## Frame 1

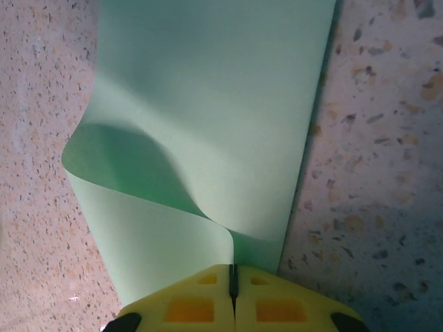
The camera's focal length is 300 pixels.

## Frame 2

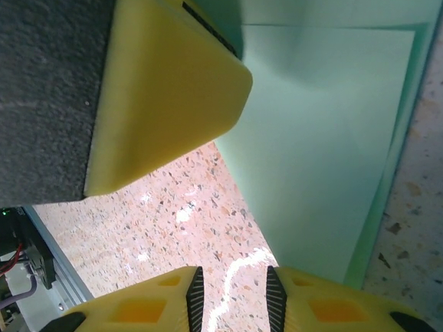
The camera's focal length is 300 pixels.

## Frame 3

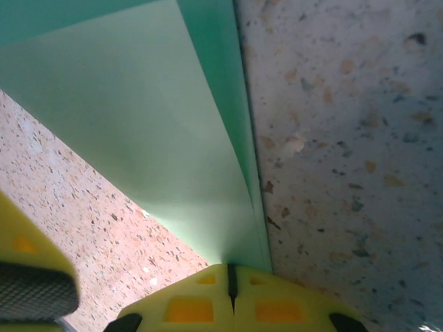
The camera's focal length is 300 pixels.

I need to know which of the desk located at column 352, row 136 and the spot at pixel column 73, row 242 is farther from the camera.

the spot at pixel column 73, row 242

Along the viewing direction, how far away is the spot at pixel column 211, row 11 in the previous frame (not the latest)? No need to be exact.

about 4 inches

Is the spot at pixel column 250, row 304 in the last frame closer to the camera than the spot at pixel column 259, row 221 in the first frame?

yes

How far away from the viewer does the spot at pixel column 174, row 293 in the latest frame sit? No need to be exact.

about 3 inches

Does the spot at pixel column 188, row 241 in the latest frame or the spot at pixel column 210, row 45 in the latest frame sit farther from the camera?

the spot at pixel column 188, row 241 in the latest frame

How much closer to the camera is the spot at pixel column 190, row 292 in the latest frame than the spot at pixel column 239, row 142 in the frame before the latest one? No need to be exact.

1 inch

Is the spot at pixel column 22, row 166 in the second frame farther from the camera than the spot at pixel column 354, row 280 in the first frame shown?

no

